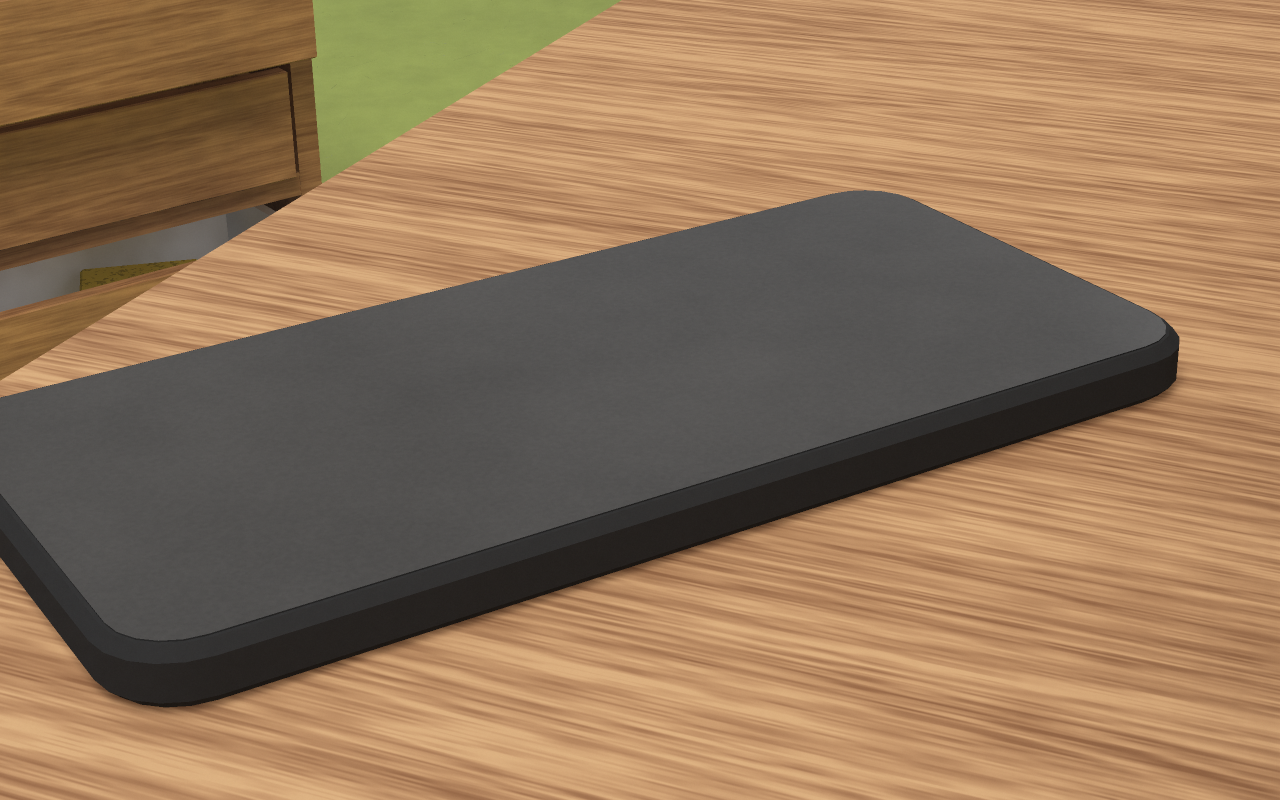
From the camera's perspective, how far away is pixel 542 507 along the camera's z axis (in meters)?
0.276

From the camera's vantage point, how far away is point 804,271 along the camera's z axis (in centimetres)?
34.1

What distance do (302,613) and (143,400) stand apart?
61 millimetres

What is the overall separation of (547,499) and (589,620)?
17 millimetres

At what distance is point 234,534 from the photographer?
0.272 m

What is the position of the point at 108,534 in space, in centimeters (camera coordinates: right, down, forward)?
(-6.2, 1.6, 27.2)

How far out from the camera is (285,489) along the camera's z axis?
28.2cm

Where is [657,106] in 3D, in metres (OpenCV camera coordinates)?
(0.003, -0.055, 0.438)

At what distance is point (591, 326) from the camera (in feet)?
1.065

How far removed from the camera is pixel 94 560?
0.875 feet

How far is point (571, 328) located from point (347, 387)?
3.4 centimetres

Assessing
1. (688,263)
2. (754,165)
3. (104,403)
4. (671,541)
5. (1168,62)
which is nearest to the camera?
(671,541)

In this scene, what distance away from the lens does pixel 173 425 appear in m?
0.298

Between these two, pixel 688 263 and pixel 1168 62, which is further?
pixel 1168 62

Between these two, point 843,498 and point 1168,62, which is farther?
point 1168,62

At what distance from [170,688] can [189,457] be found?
0.046 meters

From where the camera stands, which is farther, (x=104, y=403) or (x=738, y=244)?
(x=738, y=244)

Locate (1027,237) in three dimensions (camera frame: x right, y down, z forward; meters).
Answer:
(0.062, -0.026, 0.374)

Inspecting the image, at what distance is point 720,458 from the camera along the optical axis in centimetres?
28.7

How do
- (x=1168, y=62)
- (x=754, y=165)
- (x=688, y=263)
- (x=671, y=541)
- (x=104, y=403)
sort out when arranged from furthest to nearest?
1. (x=1168, y=62)
2. (x=754, y=165)
3. (x=688, y=263)
4. (x=104, y=403)
5. (x=671, y=541)

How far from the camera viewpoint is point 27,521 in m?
0.276

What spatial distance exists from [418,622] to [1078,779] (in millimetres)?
76

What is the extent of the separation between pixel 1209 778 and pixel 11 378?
18.1 centimetres
